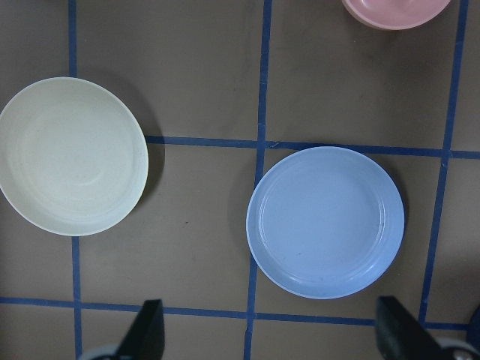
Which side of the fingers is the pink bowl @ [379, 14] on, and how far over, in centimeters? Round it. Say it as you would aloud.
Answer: fifteen centimetres to the right
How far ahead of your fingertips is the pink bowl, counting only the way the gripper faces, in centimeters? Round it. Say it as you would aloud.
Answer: twenty-eight centimetres
